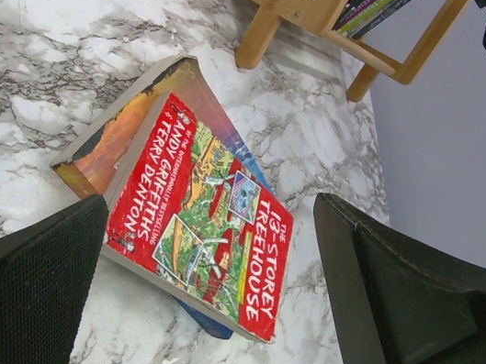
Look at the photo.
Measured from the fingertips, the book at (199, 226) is seventeen centimetres away.
